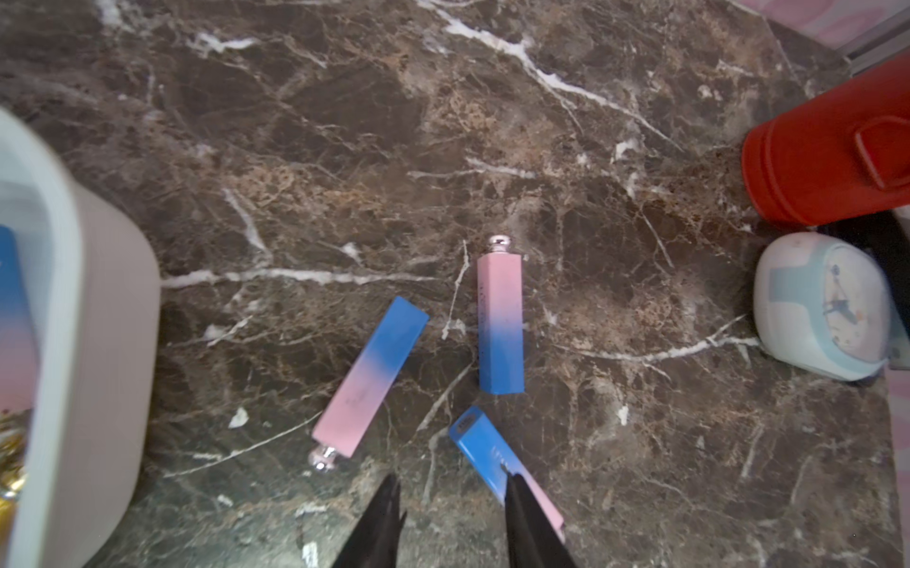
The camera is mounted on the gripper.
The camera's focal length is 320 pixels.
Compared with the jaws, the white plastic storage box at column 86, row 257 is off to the left.
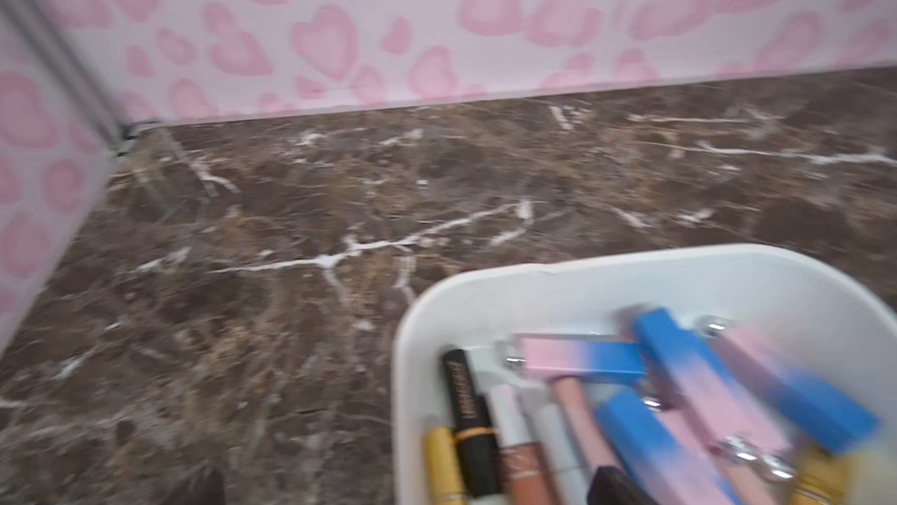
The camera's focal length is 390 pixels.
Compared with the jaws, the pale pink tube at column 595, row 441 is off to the right.
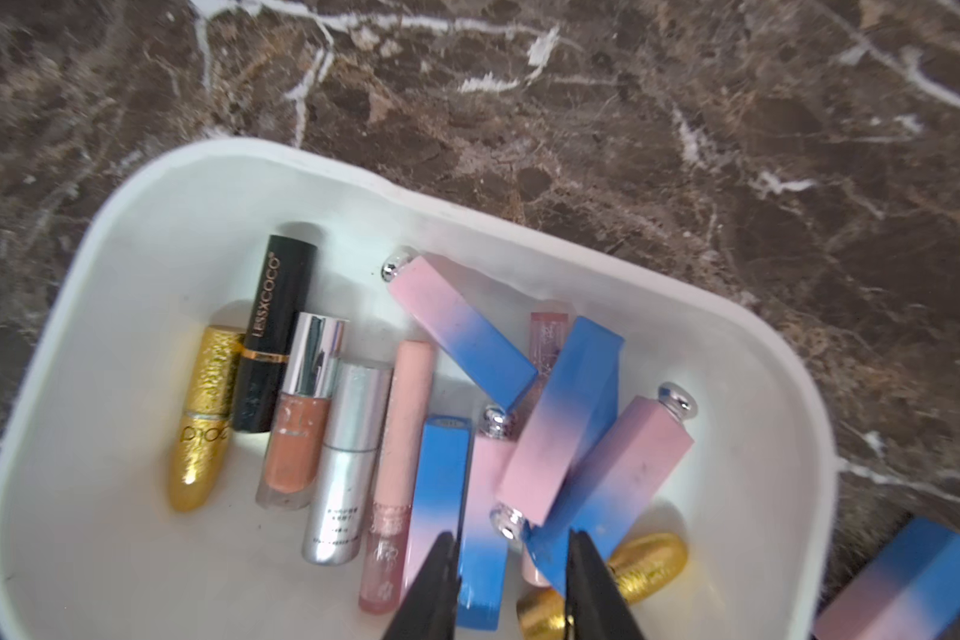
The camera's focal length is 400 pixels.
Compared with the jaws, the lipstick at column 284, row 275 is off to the left.
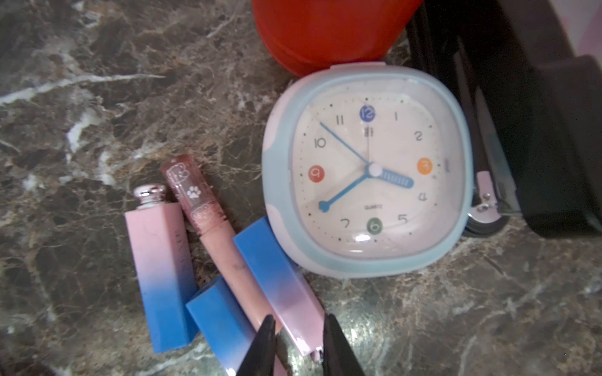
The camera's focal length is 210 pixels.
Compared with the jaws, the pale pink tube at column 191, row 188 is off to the left.
